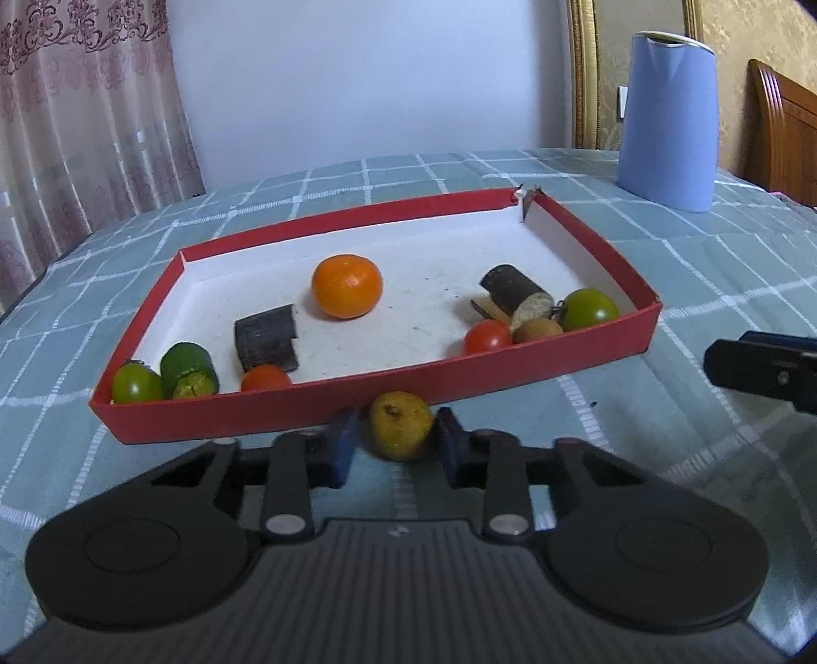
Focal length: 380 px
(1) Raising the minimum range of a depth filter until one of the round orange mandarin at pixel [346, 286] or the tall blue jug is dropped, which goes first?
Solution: the round orange mandarin
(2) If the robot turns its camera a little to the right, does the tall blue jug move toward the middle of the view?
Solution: yes
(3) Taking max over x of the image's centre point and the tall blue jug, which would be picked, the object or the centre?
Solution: the object
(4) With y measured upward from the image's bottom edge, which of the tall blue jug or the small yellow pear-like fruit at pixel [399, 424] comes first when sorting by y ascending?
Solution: the small yellow pear-like fruit
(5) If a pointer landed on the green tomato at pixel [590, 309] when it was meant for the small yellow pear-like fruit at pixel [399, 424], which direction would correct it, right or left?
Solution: left
